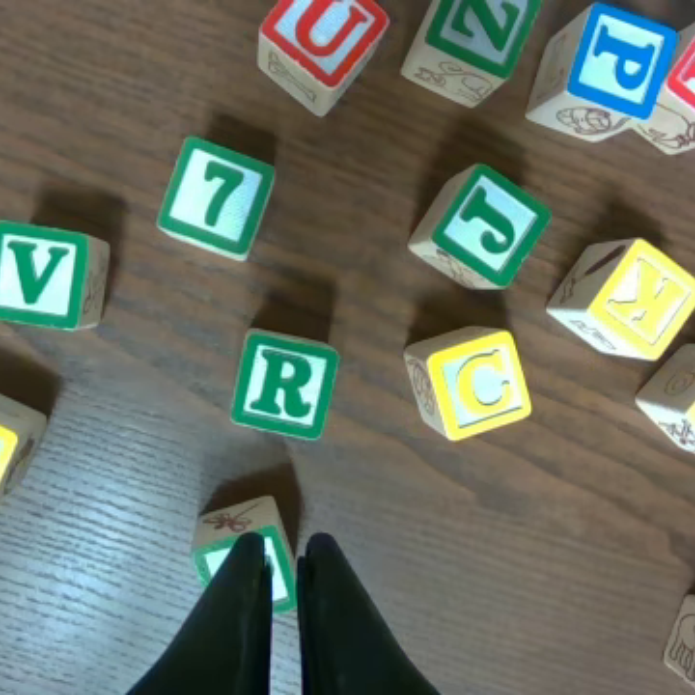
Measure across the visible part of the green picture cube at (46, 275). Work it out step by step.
True size ≈ 3.0 cm
Edges: (38, 326), (54, 230)
Size in the image = √((54 - 38)² + (326 - 230)²) = 97 px
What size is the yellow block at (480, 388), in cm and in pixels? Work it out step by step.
True size ≈ 2.9 cm
Edges: (466, 342), (492, 427)
Size in the image = √((492 - 466)² + (427 - 342)²) = 89 px
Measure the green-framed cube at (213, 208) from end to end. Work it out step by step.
True size ≈ 3.0 cm
Edges: (200, 245), (233, 152)
Size in the image = √((233 - 200)² + (245 - 152)²) = 99 px
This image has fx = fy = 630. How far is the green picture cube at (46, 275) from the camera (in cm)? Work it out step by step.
Distance from the camera = focal length · true size / size in the image = 630 · 3.0 / 97 = 19.5 cm
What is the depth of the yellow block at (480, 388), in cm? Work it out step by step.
Distance from the camera = focal length · true size / size in the image = 630 · 2.9 / 89 = 20.5 cm
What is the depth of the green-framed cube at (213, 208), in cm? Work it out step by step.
Distance from the camera = focal length · true size / size in the image = 630 · 3.0 / 99 = 19.1 cm
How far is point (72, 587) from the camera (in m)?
0.232
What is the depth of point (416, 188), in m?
0.226
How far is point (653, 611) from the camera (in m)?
0.244
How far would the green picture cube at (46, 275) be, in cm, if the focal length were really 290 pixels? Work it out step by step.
Distance from the camera = focal length · true size / size in the image = 290 · 3.0 / 97 = 9.0 cm
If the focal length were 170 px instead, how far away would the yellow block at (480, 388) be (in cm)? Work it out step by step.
Distance from the camera = focal length · true size / size in the image = 170 · 2.9 / 89 = 5.5 cm
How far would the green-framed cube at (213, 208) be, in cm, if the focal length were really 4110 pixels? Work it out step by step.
Distance from the camera = focal length · true size / size in the image = 4110 · 3.0 / 99 = 124.5 cm
